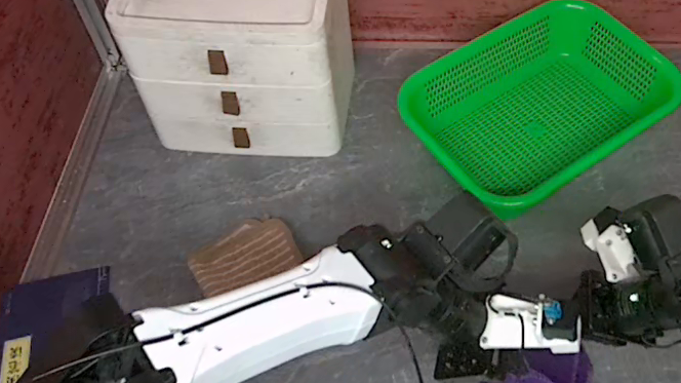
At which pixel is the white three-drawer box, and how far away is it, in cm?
(235, 31), 90.3 cm
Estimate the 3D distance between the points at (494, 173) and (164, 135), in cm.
48.0
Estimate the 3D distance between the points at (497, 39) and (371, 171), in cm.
27.6
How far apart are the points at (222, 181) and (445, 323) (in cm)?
50.7
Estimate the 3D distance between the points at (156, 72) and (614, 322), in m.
0.643
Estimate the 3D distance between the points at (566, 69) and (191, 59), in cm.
58.3
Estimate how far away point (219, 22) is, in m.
0.914
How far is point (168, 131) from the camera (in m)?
1.077
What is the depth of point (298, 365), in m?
0.894
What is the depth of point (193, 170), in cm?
108.1
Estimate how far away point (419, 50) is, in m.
1.235
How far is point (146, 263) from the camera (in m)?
0.987
